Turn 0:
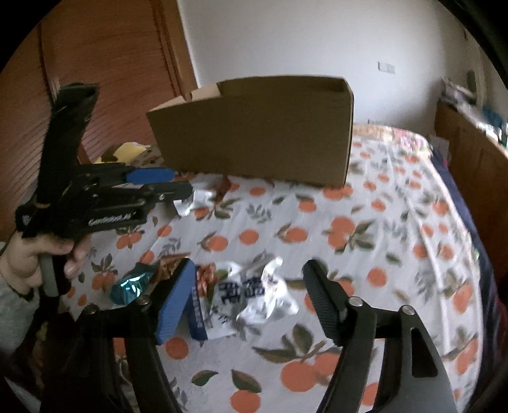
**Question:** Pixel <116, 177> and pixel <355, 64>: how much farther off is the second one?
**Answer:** 98.7 cm.

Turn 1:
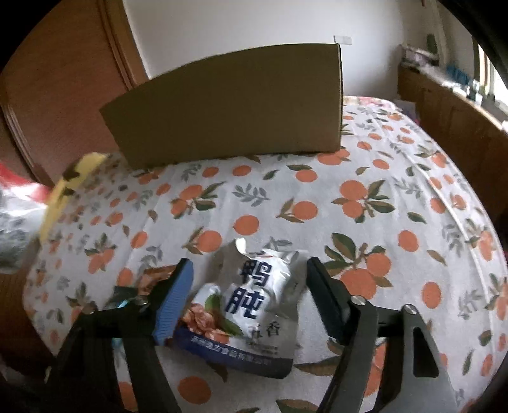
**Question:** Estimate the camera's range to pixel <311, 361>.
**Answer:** 8.1 cm.

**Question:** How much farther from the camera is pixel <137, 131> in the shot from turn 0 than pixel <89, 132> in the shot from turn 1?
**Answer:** 19.5 cm.

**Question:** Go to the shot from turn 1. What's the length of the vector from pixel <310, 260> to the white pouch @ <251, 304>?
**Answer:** 4.0 cm.

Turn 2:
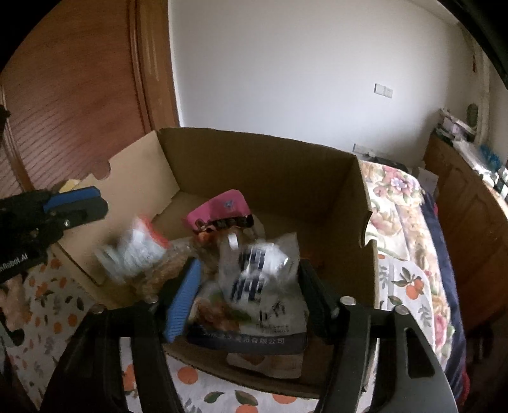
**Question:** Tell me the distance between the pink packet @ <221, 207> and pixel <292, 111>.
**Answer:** 163.3 cm.

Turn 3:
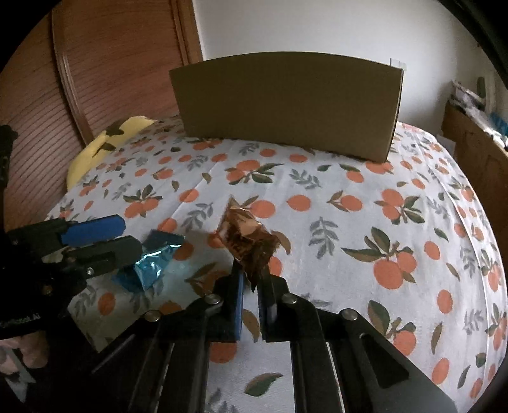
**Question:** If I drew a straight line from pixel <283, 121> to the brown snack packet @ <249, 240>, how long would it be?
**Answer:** 17.4 cm.

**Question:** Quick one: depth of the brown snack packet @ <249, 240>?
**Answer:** 10.9 cm.

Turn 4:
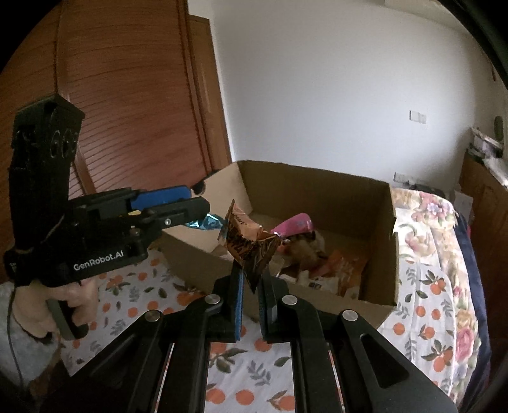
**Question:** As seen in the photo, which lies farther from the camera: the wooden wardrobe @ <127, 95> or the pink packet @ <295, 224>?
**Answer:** The wooden wardrobe.

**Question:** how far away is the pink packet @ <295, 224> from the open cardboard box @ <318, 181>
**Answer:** 9.4 cm.

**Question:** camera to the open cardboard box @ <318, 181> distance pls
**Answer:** 33.1 cm.

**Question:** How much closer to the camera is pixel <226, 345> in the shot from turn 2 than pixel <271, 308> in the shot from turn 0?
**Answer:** 5.8 cm.

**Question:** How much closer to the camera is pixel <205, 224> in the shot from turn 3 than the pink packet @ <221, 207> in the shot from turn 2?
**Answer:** 5.3 cm.

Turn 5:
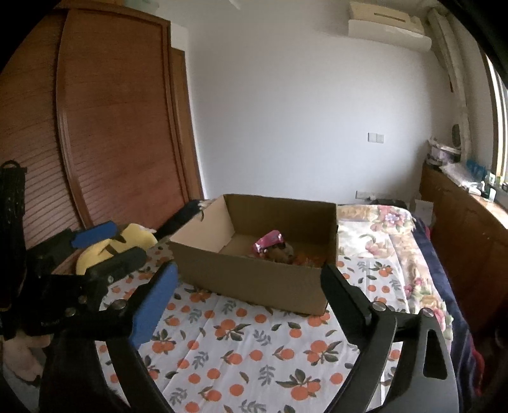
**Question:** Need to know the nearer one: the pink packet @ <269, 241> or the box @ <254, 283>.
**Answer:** The box.

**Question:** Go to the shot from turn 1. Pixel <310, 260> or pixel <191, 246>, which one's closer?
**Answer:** Pixel <310, 260>.

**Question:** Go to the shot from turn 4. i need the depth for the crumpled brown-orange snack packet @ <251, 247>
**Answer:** 10.6 cm.

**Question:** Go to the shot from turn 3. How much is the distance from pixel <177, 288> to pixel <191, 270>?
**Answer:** 1.8 cm.

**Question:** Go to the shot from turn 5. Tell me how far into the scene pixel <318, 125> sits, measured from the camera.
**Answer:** 166.5 cm.

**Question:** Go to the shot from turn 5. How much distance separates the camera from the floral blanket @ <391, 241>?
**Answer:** 81.1 cm.

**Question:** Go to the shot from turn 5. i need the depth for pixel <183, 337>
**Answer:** 27.9 cm.

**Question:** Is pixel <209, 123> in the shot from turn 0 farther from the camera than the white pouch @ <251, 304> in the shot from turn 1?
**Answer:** Yes.

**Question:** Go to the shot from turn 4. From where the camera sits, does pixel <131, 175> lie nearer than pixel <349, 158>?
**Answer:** Yes.

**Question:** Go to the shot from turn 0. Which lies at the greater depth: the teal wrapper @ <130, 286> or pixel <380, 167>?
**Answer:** Pixel <380, 167>.

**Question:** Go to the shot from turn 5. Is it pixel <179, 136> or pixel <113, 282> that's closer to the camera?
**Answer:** Pixel <113, 282>.

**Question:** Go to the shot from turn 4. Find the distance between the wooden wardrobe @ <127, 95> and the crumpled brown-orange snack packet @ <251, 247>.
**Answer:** 87.8 cm.

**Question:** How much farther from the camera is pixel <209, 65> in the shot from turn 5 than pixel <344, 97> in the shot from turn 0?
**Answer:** 152.3 cm.

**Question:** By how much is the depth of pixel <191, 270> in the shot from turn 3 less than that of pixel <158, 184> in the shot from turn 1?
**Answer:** 9.6 cm.

